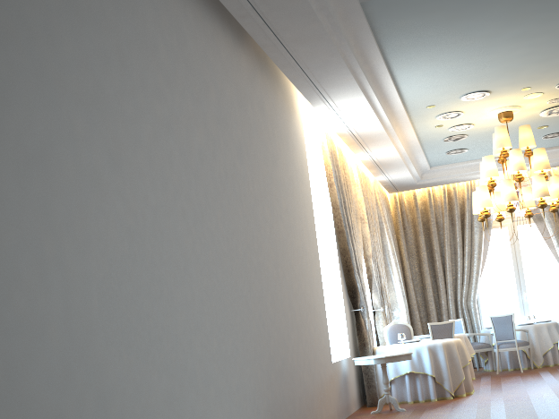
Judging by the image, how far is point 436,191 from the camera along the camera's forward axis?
59.0 feet

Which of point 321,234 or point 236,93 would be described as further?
point 321,234

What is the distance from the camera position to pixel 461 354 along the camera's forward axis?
11.9m

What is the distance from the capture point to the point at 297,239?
9.30m

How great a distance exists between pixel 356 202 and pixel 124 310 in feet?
29.9

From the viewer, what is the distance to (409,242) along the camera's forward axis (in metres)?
18.0

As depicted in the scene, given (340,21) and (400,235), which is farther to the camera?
(400,235)

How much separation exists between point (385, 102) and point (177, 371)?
6.87 m

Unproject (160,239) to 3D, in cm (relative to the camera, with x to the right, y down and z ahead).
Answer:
(-80, 20, 530)

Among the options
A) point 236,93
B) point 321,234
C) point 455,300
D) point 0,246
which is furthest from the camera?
point 455,300

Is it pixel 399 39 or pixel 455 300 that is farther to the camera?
pixel 455 300

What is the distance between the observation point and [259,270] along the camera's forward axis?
24.6ft

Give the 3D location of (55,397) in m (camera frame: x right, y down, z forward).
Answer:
(-1.07, 0.90, 3.73)

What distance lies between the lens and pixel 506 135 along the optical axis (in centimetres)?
1247

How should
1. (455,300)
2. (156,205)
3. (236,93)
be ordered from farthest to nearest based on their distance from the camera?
(455,300) > (236,93) > (156,205)

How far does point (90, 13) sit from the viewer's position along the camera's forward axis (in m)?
4.81

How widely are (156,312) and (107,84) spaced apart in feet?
4.77

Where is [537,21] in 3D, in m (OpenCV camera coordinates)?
(2.85, -2.08, 9.01)

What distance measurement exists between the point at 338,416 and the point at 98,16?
662 centimetres

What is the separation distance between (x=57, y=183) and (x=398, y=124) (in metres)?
9.11

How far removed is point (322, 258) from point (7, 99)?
8323 mm

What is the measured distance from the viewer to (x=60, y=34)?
4.38 meters

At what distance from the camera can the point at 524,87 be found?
38.1 feet
